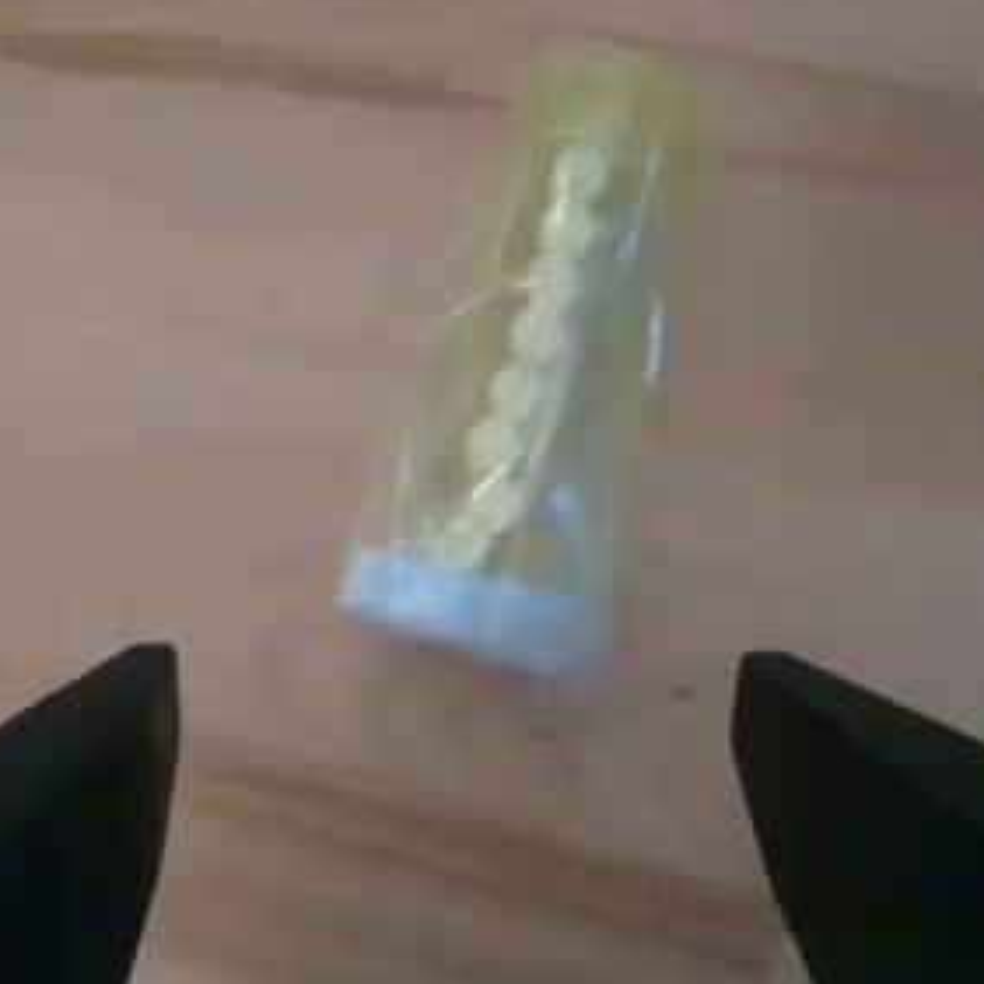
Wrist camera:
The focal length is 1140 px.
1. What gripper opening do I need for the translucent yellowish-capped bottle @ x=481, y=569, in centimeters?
2.5
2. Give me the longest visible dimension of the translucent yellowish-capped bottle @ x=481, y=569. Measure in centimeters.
7.3
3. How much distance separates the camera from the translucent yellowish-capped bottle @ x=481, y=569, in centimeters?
13.1
